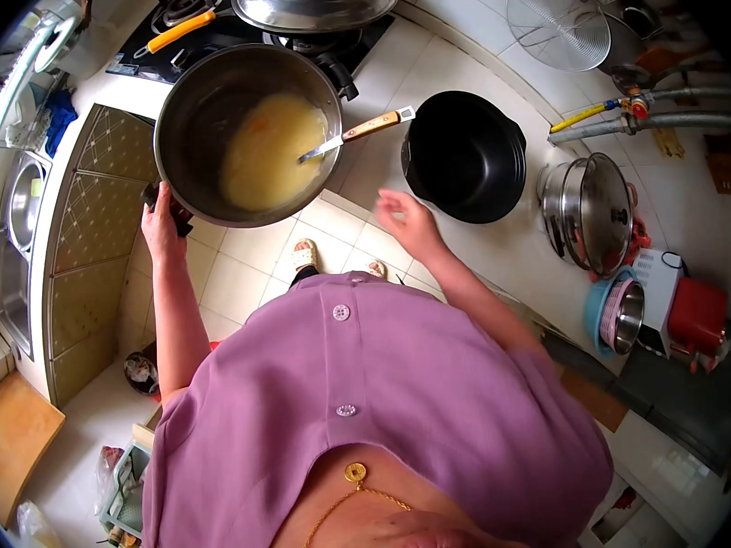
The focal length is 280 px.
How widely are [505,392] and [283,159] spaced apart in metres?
0.520

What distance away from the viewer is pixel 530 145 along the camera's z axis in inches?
25.55

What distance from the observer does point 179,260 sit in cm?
33.1

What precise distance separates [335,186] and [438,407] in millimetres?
468

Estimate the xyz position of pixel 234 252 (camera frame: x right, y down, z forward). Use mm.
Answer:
(-601, -106, 1188)

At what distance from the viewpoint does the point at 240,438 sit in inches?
6.45

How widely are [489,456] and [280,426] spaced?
0.152 m

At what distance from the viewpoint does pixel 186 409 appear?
195 millimetres

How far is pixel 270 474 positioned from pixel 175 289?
289 millimetres

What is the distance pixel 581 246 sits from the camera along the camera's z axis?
0.486 metres

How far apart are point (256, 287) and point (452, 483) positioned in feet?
4.143

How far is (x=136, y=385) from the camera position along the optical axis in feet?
3.148

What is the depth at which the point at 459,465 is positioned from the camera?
0.488ft

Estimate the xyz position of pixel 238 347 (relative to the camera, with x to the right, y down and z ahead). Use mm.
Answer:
(-112, 64, 223)

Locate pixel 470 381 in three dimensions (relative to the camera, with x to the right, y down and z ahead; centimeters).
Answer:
(8.3, 8.3, 19.6)

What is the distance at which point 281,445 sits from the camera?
16.3 cm

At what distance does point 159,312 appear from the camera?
1.032ft
